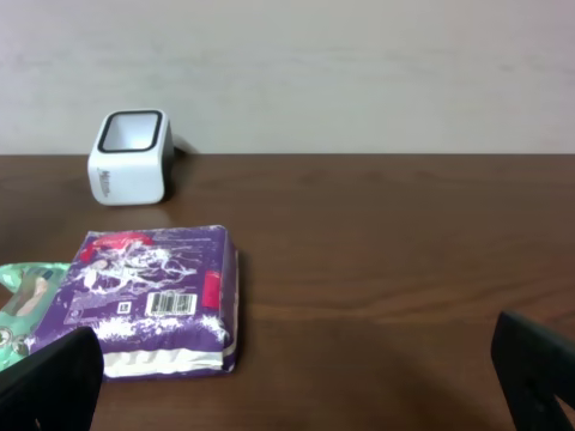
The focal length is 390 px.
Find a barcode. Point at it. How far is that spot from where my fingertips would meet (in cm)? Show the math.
Where the fingertips would meet: pixel (286, 356), depth ≈ 9.5 cm
Barcode: pixel (167, 304), depth ≈ 25.4 cm
Ahead = object depth - fingertip depth = 25.4 - 9.5 = 15.9 cm
Right of the fingertips ≈ -7.9 cm
Down from the fingertips ≈ 2.5 cm
Total distance = √(ahead² + right² + down²) = √(15.9² + (-7.9)² + 2.5²) = 17.9 cm
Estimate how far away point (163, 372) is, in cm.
25.7
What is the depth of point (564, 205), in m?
0.46
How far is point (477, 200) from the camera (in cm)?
47.5
